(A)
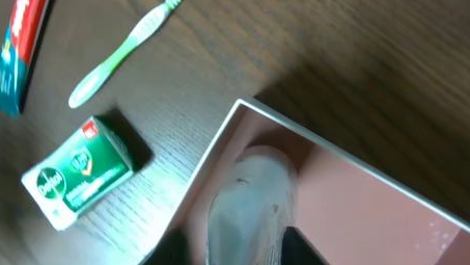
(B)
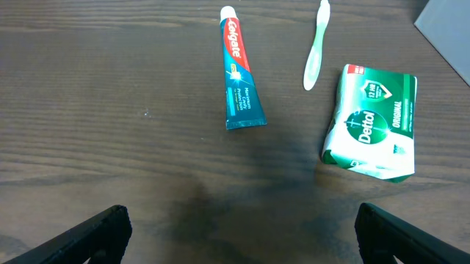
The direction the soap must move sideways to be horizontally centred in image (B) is left.
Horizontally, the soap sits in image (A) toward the left.
